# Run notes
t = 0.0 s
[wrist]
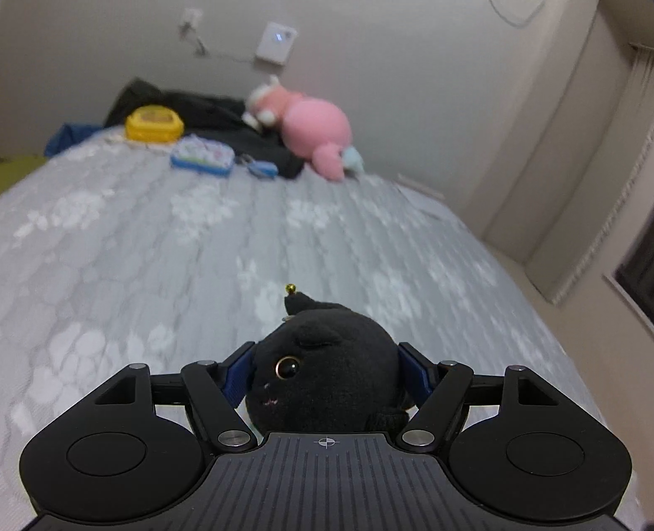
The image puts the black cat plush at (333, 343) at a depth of 12 cm.
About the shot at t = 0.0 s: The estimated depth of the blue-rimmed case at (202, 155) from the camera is 65 cm.
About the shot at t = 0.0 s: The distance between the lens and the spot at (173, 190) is 55 cm.
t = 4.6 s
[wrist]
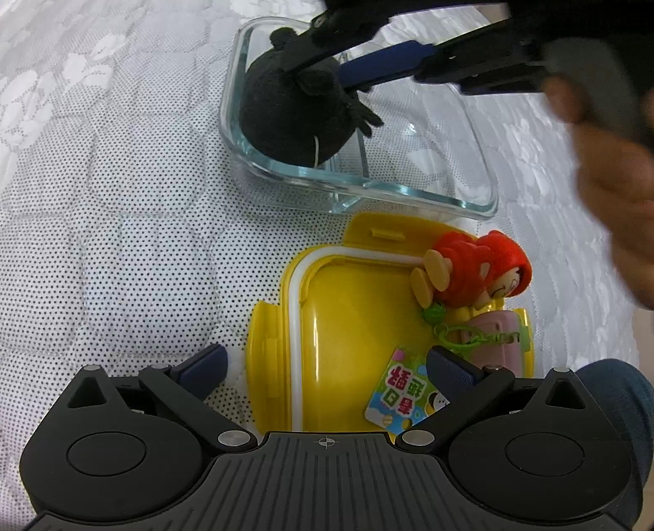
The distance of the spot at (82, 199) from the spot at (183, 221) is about 9 cm.
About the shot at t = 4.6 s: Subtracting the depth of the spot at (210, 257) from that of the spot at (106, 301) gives -4 cm.
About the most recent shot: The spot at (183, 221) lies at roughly 21 cm from the camera.
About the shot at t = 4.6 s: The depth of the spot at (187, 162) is 22 cm.
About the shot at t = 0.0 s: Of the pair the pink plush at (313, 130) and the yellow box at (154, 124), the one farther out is the pink plush.
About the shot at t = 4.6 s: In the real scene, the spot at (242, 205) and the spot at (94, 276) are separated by 12 cm, point to point.
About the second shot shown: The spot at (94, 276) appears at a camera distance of 17 cm.
